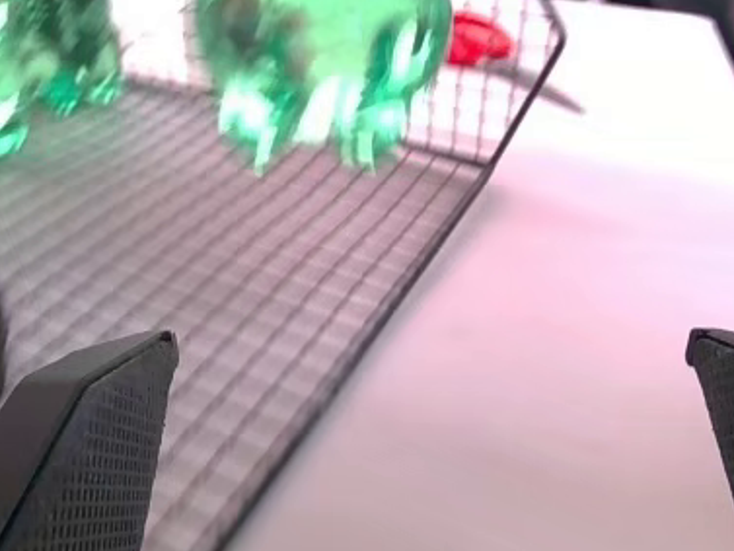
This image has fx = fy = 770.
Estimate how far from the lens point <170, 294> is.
~27.8 centimetres
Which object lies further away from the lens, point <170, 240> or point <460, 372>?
point <170, 240>
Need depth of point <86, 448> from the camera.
~7.3 centimetres
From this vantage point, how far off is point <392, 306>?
~28.6 centimetres
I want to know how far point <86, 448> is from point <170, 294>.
~21.0 centimetres
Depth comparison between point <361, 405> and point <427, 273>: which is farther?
point <427, 273>
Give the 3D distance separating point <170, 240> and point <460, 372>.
~12.9 centimetres
